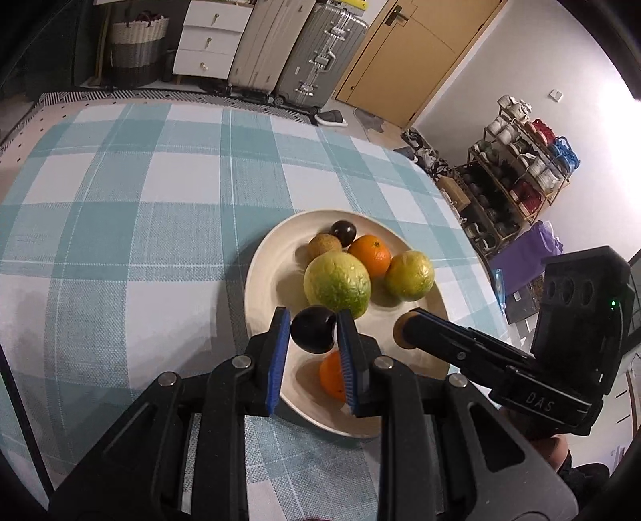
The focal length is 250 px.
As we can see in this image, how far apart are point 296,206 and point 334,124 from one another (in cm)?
171.1

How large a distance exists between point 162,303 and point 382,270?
210mm

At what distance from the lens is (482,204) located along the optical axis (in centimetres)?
162.9

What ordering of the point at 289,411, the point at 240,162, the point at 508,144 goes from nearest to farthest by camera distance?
the point at 289,411, the point at 240,162, the point at 508,144

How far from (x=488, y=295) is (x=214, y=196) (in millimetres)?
501

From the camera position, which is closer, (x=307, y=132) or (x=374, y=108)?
(x=307, y=132)

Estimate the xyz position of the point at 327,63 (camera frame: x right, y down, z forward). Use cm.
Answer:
(9.7, -132.1, 136.9)

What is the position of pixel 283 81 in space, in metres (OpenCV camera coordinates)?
(-0.220, -1.216, 1.458)

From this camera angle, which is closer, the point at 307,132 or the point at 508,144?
the point at 307,132

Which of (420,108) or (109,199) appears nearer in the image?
(109,199)

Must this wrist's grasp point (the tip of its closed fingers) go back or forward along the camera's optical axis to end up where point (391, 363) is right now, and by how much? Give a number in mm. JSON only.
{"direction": "back", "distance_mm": 56}

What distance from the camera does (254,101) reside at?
1464 millimetres

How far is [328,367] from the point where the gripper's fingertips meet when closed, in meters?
0.06

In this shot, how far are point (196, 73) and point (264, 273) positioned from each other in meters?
1.78

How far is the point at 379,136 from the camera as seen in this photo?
2.08m

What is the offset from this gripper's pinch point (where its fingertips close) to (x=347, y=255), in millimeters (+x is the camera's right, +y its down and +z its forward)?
(27, -31, 71)

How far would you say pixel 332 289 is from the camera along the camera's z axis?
0.19 meters

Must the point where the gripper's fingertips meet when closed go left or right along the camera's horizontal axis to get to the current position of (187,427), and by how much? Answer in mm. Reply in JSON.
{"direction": "left", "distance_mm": 40}

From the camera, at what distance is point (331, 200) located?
0.33 m

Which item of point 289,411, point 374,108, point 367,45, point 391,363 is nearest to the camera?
point 391,363

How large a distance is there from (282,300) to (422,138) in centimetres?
286.4

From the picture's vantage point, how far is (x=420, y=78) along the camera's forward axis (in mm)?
2035

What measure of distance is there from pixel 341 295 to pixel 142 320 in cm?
16.0

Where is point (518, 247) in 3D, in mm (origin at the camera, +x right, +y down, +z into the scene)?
(1488, -30, 1339)

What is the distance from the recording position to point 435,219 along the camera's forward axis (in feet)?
1.45

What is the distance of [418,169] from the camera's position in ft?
1.80

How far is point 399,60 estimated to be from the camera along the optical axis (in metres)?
1.83
